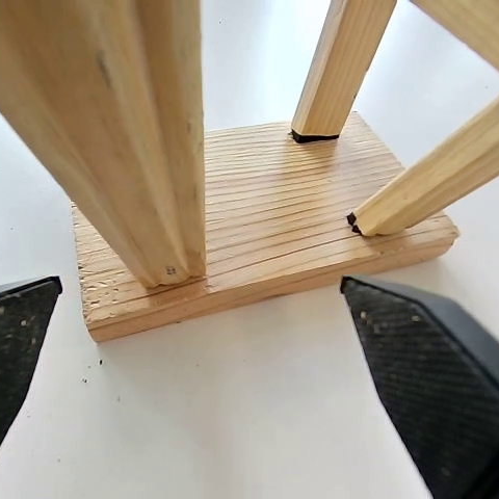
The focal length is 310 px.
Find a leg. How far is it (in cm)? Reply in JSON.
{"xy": [356, 23], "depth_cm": 16.8}
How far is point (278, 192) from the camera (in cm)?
19.2
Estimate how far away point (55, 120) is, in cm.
6.9
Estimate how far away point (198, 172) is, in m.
0.098
